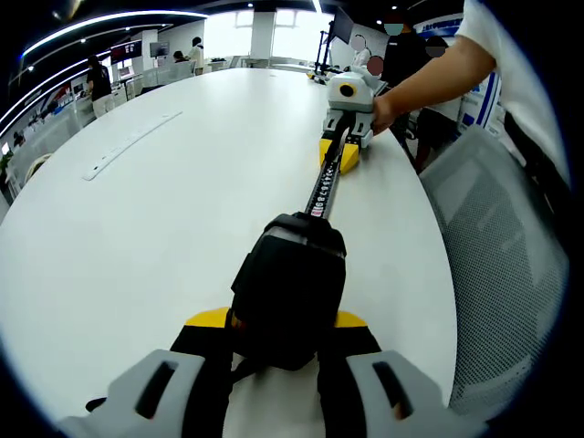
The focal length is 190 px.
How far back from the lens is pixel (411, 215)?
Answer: approx. 9.1 inches
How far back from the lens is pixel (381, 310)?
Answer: approx. 5.6 inches
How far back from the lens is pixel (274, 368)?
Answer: approx. 4.2 inches
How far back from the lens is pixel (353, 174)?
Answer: approx. 10.7 inches
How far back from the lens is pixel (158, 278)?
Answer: approx. 5.3 inches
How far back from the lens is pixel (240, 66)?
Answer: approx. 151.3 inches
